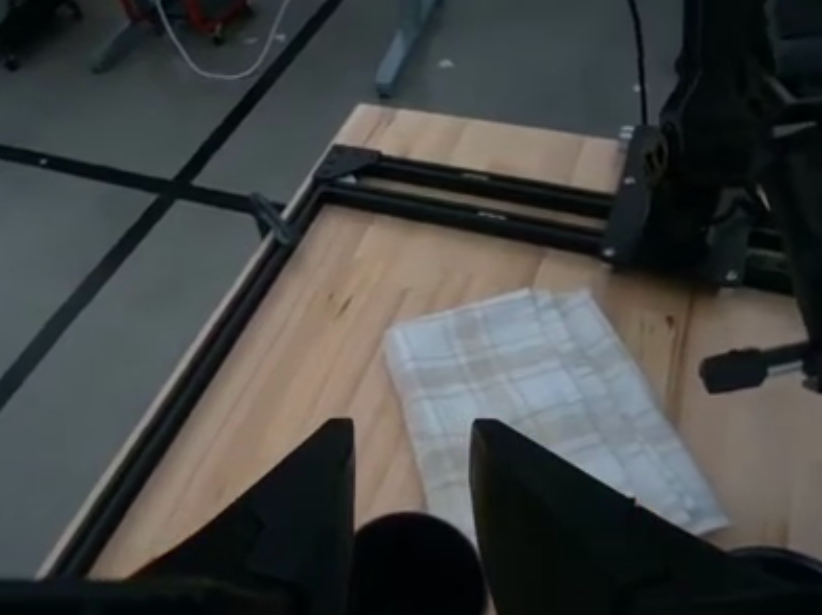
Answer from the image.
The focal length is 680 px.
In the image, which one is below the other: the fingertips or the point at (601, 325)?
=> the fingertips
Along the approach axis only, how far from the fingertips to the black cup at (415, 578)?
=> 202 millimeters
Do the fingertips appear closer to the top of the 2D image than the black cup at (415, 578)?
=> yes
